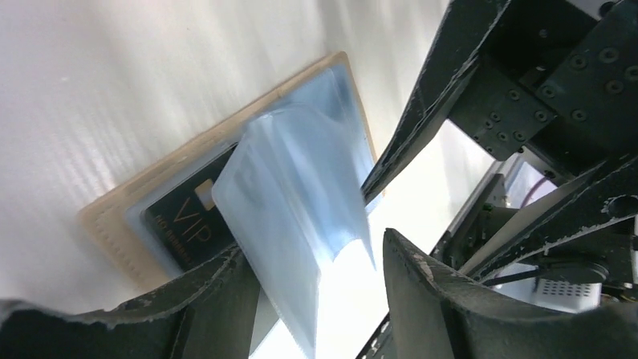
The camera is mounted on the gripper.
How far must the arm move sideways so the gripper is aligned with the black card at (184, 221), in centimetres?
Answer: left: 5.4 cm
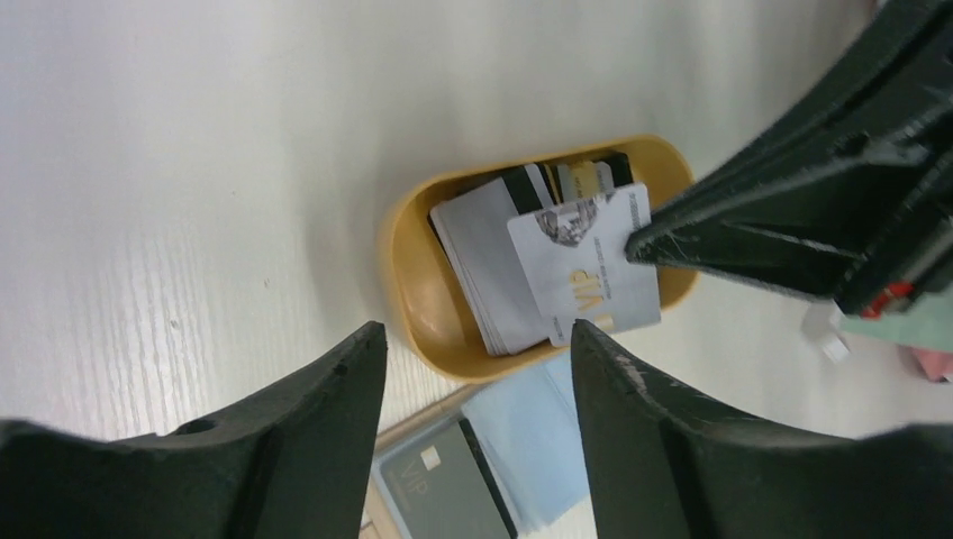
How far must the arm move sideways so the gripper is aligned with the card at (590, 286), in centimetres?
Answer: right: 4.7 cm
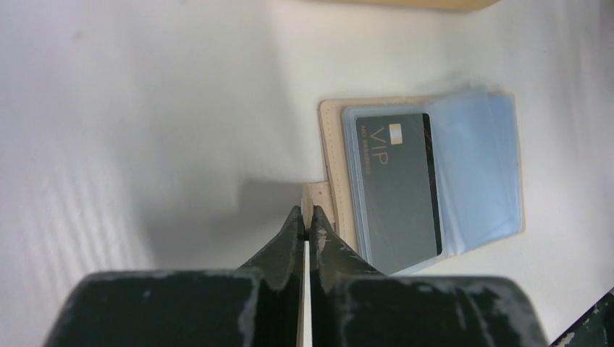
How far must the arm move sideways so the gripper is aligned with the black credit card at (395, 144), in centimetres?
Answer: right: 4.9 cm
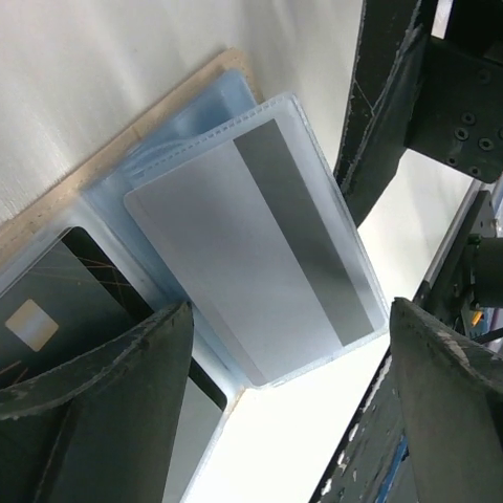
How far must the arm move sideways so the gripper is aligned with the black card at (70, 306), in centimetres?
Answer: left: 5.7 cm
